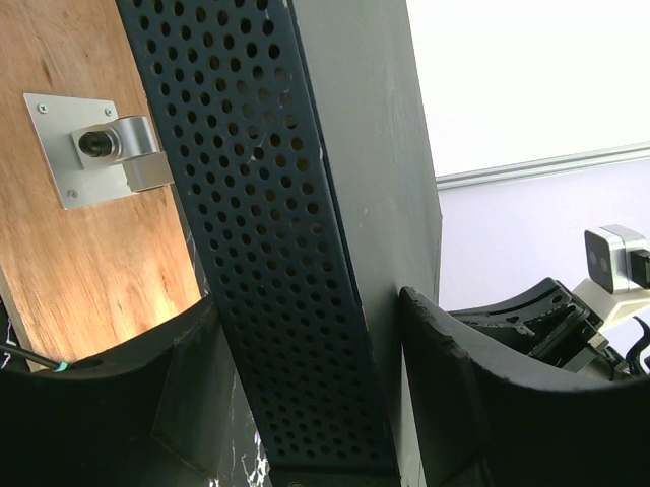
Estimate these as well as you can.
Input: Tell me: the surface at (179, 458) or the metal bracket located at (102, 147), which is nearer the camera? Reply in plain English.
Output: The surface at (179, 458) is closest.
Input: From where this photo was taken, how far away is the surface at (74, 108)? [cm] Reply in plain English.
Output: About 37.2 cm.
Input: Check whether the distance from the camera to the surface at (478, 199) exceeds 40 cm. (yes/no)
Output: Yes.
Input: How far back from the lens is the surface at (124, 220)? [cm] Reply in plain English.
Output: I'd estimate 41.3 cm.
Input: How far away from the viewer does the surface at (68, 291) sit? [cm] Reply in plain English.
Output: I'd say 34.2 cm.
Input: Is the surface at (538, 330) nearer than 37 cm to the camera or not? (yes/no)
Output: Yes.
Input: how far away is the surface at (84, 311) from the camera in this shot
[cm] Reply in plain English.
Output: About 35.4 cm from the camera.
